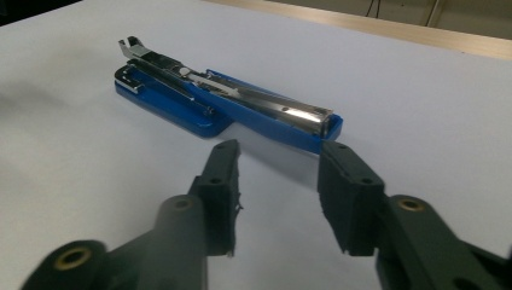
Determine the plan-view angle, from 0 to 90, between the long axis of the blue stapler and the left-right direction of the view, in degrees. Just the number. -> 37
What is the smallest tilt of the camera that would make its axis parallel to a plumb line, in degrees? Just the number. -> 45
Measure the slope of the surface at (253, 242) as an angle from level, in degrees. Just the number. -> 0
